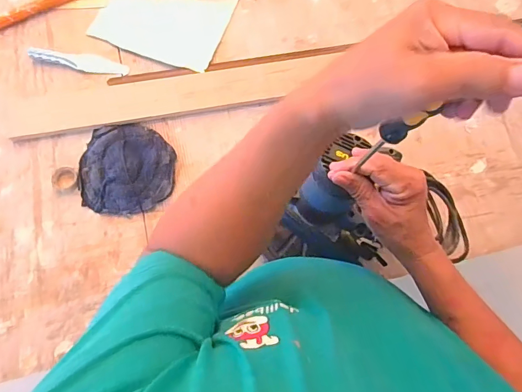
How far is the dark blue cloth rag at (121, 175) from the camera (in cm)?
66.4
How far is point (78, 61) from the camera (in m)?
0.733
